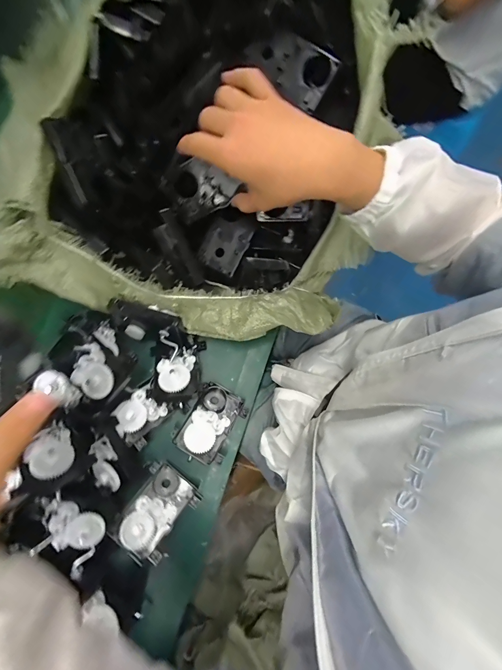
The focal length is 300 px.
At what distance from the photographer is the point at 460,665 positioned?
0.164 metres

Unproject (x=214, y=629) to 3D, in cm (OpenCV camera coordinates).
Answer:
(-10.5, 83.6, 85.2)

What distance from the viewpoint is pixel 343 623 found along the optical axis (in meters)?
0.230

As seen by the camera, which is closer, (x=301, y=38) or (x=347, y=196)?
(x=347, y=196)

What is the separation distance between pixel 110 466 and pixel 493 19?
1.056m

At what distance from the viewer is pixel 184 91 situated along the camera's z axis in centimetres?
36.0

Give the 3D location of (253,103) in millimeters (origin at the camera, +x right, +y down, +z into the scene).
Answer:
(2, -211, 274)

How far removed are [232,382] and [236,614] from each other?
2.716ft

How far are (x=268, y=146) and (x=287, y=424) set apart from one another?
403mm

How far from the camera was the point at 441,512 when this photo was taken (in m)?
0.199

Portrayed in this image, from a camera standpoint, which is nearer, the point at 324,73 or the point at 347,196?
the point at 347,196

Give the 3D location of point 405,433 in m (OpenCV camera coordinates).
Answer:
(0.132, 0.084, 0.257)

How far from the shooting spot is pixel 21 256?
0.399m

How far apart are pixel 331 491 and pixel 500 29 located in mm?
959

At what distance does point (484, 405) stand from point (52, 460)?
402 millimetres

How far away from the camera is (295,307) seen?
40.0 centimetres

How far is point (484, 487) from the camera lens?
179 millimetres

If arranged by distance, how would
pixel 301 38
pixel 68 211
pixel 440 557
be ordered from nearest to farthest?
pixel 440 557 → pixel 301 38 → pixel 68 211

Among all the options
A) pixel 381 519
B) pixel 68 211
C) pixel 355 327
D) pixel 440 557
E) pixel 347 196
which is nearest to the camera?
pixel 440 557

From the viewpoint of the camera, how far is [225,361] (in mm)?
462

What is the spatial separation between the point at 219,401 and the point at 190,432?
7.0cm

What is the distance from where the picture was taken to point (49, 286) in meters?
0.417

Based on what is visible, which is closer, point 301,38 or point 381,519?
point 381,519
